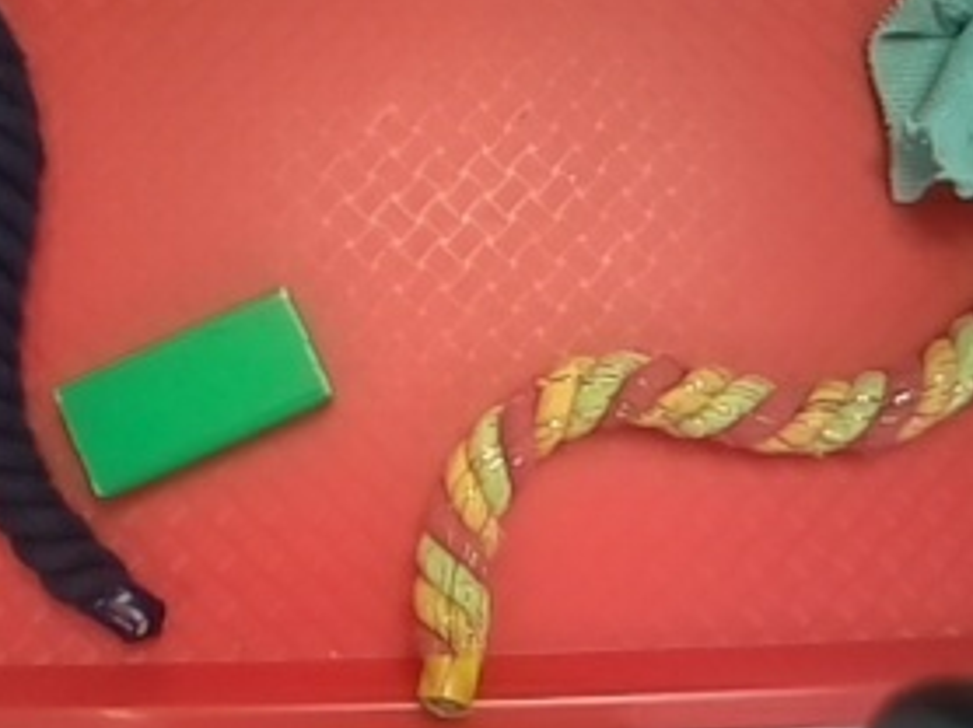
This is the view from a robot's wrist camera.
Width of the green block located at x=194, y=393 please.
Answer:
About 2.9 centimeters.
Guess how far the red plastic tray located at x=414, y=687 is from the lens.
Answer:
About 26.1 centimeters.
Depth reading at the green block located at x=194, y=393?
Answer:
About 26.9 centimeters.
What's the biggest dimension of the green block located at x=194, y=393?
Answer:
About 6.1 centimeters.
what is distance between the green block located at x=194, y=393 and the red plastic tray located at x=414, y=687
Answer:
About 8.4 centimeters.
